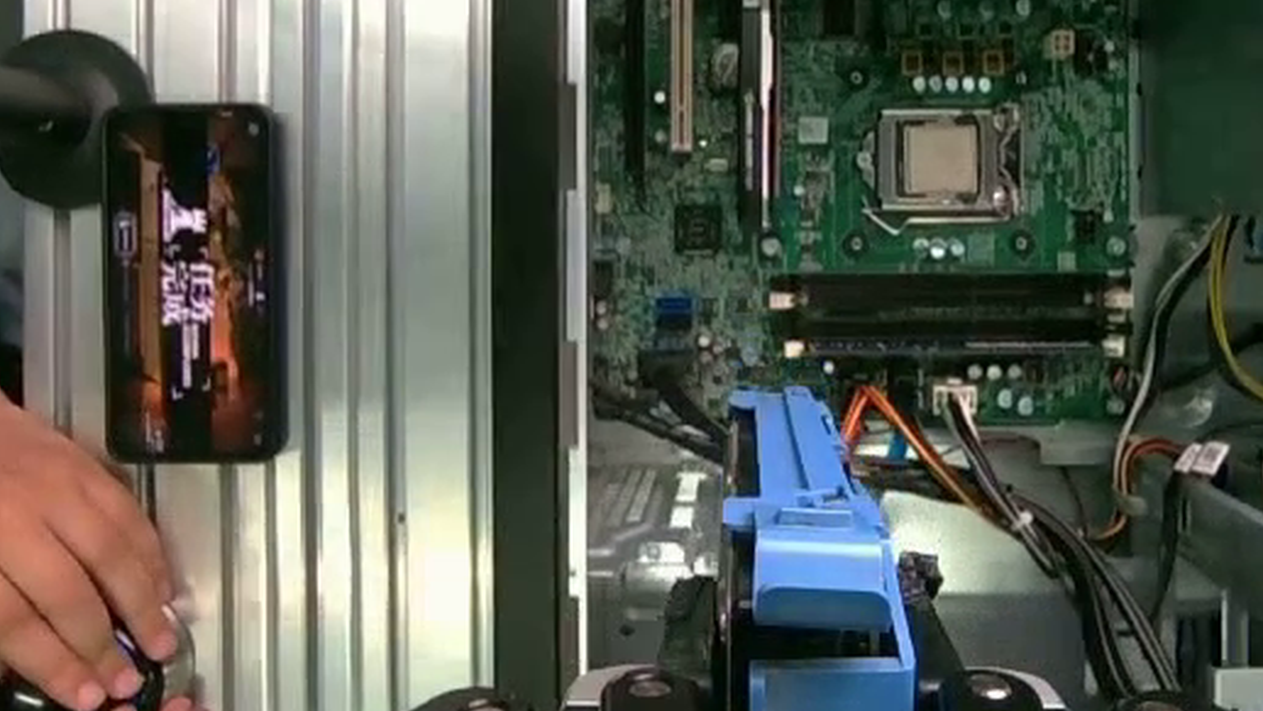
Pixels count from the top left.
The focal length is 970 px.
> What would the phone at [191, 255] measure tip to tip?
163 mm.
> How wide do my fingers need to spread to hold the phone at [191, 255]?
I'd say 80 mm.
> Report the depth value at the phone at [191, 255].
440 mm, roughly.
